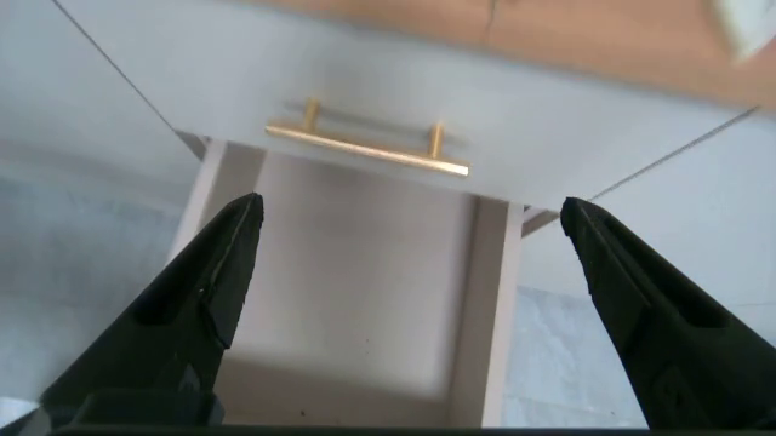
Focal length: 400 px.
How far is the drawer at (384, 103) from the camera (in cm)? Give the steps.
Real size: about 38.1 cm
Edges: (94, 40), (651, 162)
Size in the image = sqrt((651 - 94)^2 + (162 - 40)^2) = 570 px
Distance = focal length * real size / size in the image = 400 * 38.1 / 570 = 26.7 cm
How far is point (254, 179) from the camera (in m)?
0.539
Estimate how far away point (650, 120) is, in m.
0.235
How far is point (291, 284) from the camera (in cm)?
53.0
